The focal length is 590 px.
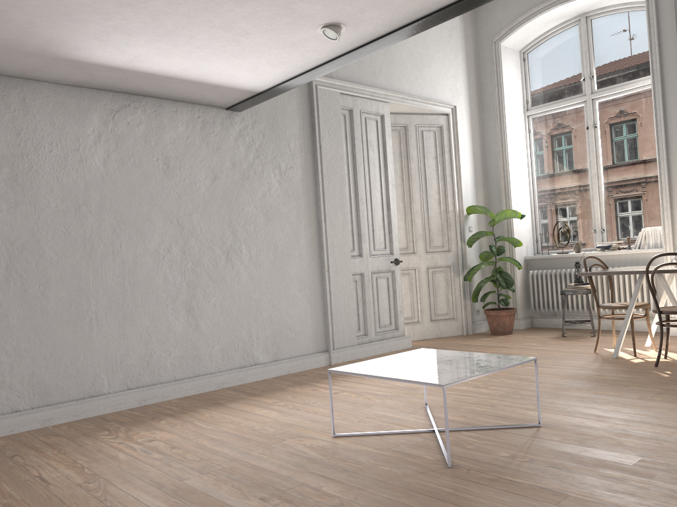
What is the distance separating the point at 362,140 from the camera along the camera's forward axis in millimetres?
6406

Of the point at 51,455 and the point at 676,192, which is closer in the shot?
the point at 51,455

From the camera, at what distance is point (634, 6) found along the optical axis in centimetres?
687

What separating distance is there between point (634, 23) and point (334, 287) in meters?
4.75

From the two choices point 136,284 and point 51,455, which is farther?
point 136,284

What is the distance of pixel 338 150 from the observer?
6.13 meters

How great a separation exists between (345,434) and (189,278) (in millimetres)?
2174

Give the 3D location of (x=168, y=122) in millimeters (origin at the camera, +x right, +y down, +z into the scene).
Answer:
(-1415, -1133, 4873)

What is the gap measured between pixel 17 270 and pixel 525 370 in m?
3.99

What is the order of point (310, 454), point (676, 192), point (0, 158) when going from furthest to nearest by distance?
1. point (676, 192)
2. point (0, 158)
3. point (310, 454)

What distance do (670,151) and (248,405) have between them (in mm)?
5088

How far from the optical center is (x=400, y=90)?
269 inches

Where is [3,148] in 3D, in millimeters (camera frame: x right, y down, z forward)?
(-2312, -763, 4047)

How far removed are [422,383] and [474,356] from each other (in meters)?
0.73

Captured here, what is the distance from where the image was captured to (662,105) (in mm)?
6205

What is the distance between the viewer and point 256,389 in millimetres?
4894

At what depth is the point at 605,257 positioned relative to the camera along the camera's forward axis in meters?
7.03

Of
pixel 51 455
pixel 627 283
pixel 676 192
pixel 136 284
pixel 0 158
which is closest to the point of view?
pixel 51 455

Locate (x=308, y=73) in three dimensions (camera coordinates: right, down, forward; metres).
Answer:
(-0.23, -1.39, 4.40)

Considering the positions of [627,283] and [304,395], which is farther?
[627,283]

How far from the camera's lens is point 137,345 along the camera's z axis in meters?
4.60

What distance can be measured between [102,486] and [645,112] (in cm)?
680

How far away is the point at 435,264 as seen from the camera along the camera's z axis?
7.32m
